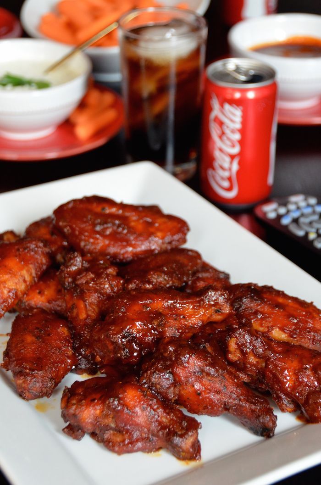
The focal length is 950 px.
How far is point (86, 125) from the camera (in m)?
0.82
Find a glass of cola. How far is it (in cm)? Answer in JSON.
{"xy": [163, 86], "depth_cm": 75.9}
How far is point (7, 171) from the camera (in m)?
0.80
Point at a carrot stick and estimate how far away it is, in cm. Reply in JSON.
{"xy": [97, 25], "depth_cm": 92.8}
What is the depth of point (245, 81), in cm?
70.6
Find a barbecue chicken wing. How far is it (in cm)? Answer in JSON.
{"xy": [152, 321], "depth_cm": 56.8}
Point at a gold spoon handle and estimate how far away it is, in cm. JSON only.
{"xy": [82, 46], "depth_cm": 84.6}
